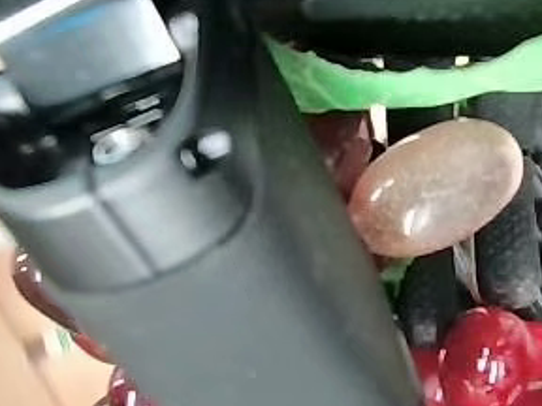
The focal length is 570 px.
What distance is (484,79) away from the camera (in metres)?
0.090

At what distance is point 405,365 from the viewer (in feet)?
0.270

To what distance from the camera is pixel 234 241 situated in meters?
0.057

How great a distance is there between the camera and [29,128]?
62 millimetres

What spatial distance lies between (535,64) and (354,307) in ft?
0.158

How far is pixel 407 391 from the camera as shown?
8.1 centimetres

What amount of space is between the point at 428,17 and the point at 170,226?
0.041m

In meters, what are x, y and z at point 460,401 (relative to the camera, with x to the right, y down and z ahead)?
(0.041, 0.043, 0.118)

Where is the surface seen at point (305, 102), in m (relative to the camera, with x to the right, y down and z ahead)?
(0.006, -0.018, 0.100)

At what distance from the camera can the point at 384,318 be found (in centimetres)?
7.8

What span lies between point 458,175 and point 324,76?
1.41 inches

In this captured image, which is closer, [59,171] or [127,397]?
[59,171]

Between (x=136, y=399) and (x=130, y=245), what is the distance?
6.6cm

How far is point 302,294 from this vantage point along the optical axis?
2.46 inches

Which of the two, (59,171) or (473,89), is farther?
(473,89)

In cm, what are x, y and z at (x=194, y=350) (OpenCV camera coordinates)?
(-0.8, 1.6, 6.1)

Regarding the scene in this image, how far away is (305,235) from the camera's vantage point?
0.064 m

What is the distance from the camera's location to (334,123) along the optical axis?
0.110 m

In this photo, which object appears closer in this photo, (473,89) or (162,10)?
(162,10)

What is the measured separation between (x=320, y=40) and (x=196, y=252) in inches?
1.46
